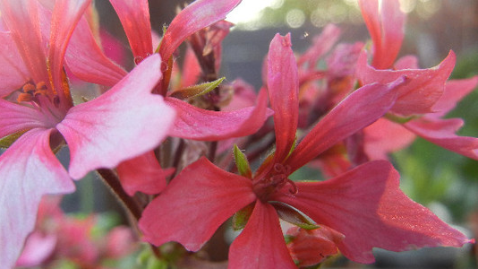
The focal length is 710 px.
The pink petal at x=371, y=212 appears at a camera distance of 3.6 in.
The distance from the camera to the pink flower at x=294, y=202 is 3.8 in.
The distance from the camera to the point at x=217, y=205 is 3.5 in.
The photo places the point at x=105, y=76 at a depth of 3.9 in.
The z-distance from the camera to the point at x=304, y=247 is 3.7 in.
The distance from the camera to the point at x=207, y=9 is 3.8 in.
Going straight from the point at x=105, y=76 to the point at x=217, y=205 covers 0.9 in.
